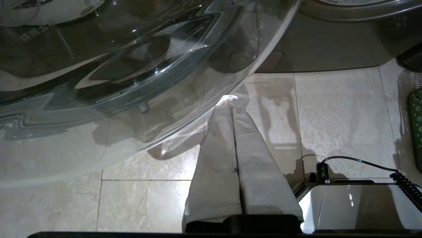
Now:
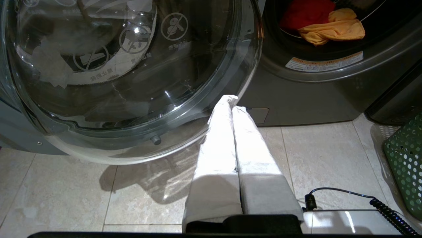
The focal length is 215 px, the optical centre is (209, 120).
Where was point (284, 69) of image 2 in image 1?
[313, 3]
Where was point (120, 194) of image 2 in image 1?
[116, 148]
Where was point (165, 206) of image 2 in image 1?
[163, 162]
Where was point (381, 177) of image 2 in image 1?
[398, 133]
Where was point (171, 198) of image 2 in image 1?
[169, 154]
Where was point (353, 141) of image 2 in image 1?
[375, 91]
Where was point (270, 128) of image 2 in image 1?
[281, 75]
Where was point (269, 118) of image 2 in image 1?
[281, 63]
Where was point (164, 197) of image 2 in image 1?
[162, 153]
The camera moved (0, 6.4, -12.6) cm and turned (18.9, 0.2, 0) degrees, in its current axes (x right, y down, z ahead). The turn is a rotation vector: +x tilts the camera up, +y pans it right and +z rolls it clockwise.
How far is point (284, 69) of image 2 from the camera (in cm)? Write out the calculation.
In image 1: (313, 3)
Lens distortion: small
With the camera's turn undone = (313, 3) rotated by (-18.9, -0.2, 0) degrees = (301, 84)
Disparity in x = 301 - 284 = 17 px
Pixels from centre = 301 - 209 = 92 px
Depth = (focal length * move right - pixels from centre * move ahead) / disparity = (215 * 0 - 92 * (-12.6)) / 17 = (0 - (-1159.2)) / 17 = 1159.2 / 17 = 68.2 cm
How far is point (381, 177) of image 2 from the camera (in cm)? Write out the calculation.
In image 1: (398, 133)
Lens distortion: too large to triangulate
Estimated depth ~ 84.1 cm
